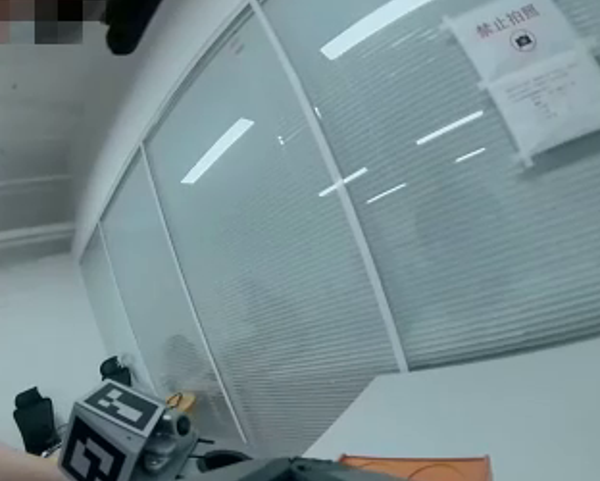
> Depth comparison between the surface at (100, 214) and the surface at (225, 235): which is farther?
surface at (100, 214)
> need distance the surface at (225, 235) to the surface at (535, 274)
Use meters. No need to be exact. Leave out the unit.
1.2
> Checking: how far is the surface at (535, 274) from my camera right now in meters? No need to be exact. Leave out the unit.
0.7
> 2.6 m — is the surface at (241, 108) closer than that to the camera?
Yes
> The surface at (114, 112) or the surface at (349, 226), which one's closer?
surface at (349, 226)
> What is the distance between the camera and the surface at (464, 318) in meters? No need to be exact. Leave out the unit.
0.8
